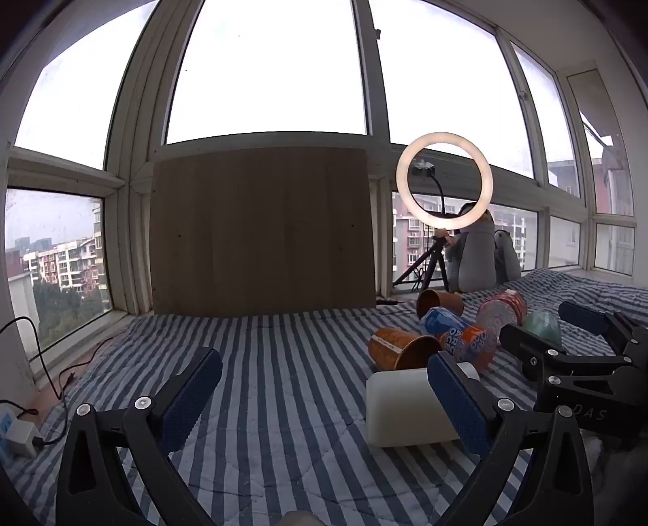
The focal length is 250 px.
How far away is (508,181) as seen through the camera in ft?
2.38

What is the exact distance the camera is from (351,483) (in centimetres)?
13.8

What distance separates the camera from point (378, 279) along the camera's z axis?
69.3 centimetres

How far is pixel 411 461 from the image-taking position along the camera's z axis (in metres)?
0.15

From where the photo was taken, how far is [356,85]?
23.57 inches

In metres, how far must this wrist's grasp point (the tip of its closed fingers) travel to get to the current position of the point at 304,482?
0.12

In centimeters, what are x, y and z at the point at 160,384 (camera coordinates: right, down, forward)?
(-21.4, 14.2, 25.1)

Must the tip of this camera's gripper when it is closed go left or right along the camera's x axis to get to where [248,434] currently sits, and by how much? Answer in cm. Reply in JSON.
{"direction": "left", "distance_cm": 7.2}

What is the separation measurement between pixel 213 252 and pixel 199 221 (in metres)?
0.08

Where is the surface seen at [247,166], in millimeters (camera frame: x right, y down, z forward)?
(-183, -259, 529)

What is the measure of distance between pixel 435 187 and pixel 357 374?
556 millimetres

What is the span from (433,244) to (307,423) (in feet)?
1.85

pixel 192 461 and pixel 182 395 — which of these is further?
pixel 192 461

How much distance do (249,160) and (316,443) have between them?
574 millimetres

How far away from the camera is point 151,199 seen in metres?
0.49

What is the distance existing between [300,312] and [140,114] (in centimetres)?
73.6

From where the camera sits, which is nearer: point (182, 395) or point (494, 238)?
point (182, 395)

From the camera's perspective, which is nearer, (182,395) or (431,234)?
(182,395)

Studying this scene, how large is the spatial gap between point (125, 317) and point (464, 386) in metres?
0.72

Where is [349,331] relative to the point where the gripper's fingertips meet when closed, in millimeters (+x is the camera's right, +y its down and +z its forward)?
(45, 66, 313)

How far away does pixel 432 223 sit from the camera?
593mm

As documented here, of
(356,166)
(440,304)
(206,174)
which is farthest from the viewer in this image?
(356,166)

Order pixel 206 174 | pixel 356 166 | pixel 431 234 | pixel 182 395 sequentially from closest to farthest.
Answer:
pixel 182 395 → pixel 206 174 → pixel 356 166 → pixel 431 234

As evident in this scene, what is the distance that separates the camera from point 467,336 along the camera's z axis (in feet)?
0.89

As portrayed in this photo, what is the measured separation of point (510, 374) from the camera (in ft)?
0.80

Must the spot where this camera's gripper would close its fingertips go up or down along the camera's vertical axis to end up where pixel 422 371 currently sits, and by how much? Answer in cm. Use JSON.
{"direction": "down", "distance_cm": 4.4}

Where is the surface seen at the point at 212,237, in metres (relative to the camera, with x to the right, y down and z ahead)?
(-0.255, -0.087, 0.518)
